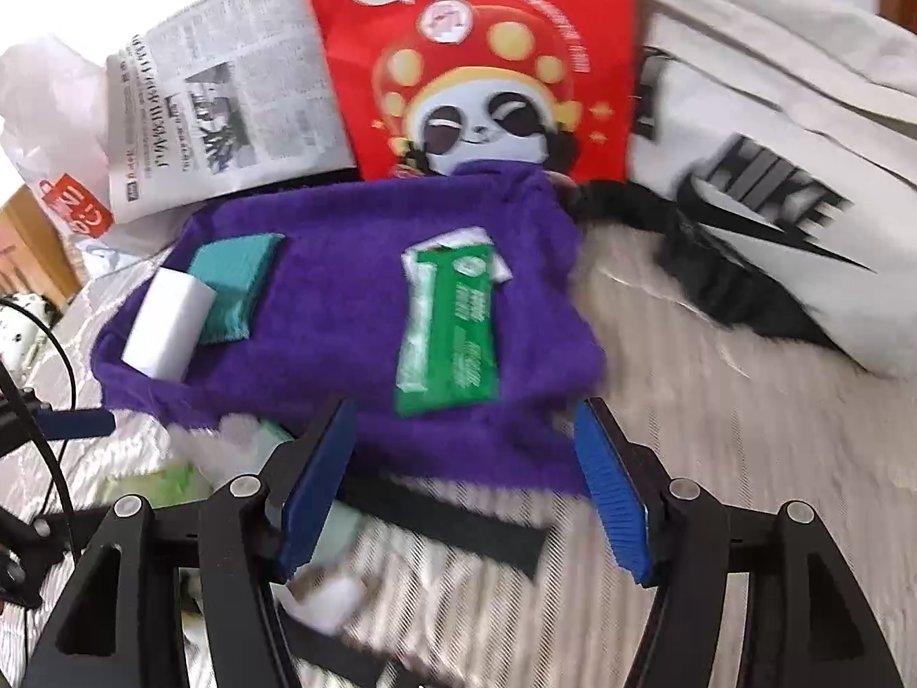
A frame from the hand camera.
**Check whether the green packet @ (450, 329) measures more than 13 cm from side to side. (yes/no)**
No.

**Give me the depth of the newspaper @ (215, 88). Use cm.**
The newspaper @ (215, 88) lies at roughly 30.3 cm from the camera.

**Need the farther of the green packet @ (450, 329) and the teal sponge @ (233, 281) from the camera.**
For the green packet @ (450, 329) versus the teal sponge @ (233, 281), the deeper object is the teal sponge.

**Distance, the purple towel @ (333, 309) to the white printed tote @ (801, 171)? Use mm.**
The segment joining the purple towel @ (333, 309) and the white printed tote @ (801, 171) has a length of 313 mm.

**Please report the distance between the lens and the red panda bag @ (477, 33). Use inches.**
Seen from the camera, the red panda bag @ (477, 33) lies at a depth of 9.9 in.

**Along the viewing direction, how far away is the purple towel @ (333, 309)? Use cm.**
In camera coordinates, the purple towel @ (333, 309) has a depth of 28.7 cm.

